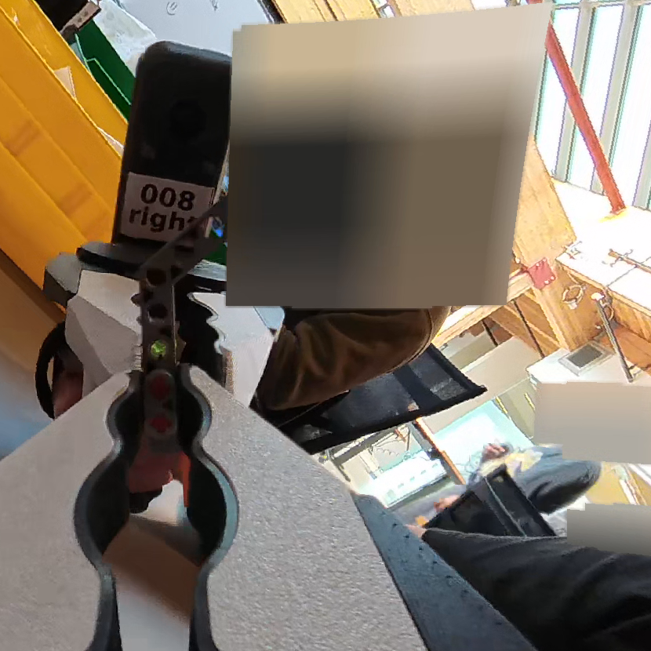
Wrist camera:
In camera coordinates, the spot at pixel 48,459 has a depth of 9.3 centimeters.
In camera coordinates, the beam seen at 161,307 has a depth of 13.7 centimeters.
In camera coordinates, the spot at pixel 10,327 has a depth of 34.2 centimeters.
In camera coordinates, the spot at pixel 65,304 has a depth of 20.1 centimeters.
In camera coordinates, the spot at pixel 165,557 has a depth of 33.7 centimeters.
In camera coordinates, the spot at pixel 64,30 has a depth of 112.5 centimeters.
